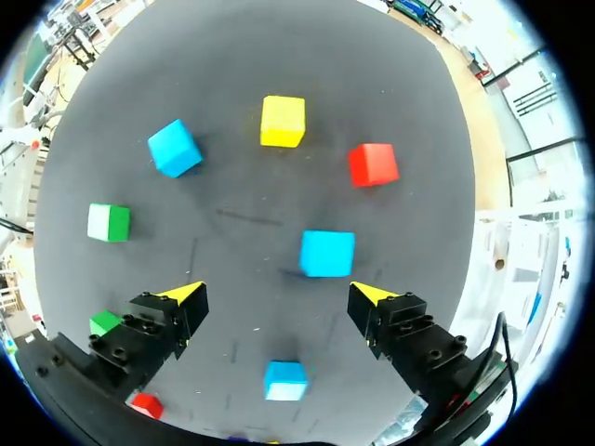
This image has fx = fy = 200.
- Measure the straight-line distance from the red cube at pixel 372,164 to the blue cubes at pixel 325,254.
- 76 mm
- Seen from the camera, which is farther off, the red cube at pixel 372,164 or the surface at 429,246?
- the surface at 429,246
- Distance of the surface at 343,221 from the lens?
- 161 mm
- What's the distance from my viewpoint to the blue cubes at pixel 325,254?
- 126 mm
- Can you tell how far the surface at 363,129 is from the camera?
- 169 mm
